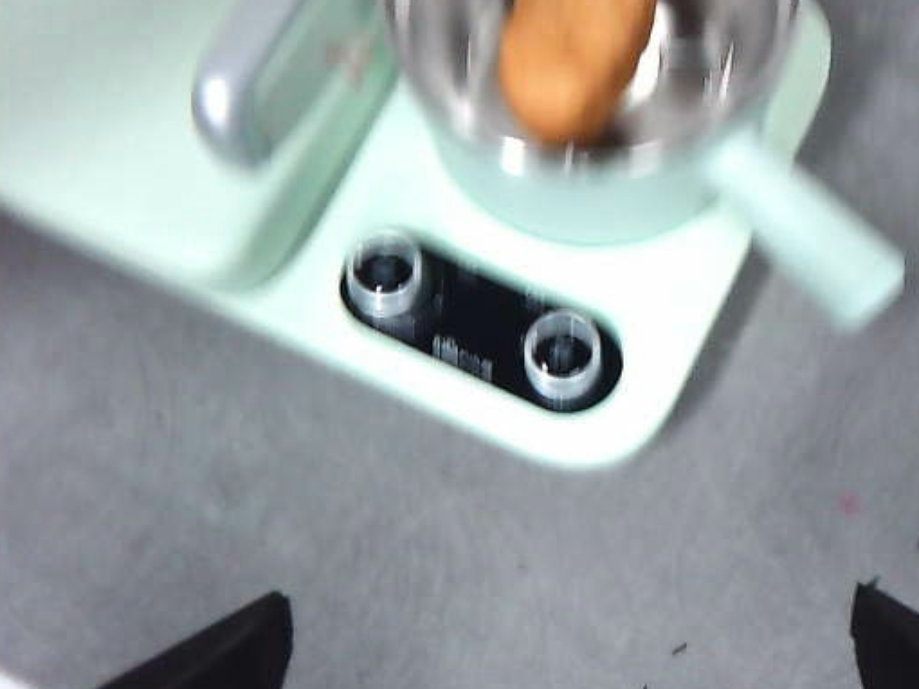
In the plane at right angles to the fingers, the tool must move to align with the steamer at pixel <602, 172> by 1.1 centimetres right and 5.0 centimetres up.
Seen from the camera, the potato at pixel <573, 60> lies at a depth of 29.6 centimetres.
Depth-wise, along the approach, the steamer at pixel <602, 172> lies in front of the fingers by 19.9 centimetres.
In the camera picture, the jaws need to travel toward the potato at pixel <573, 60> by going up.
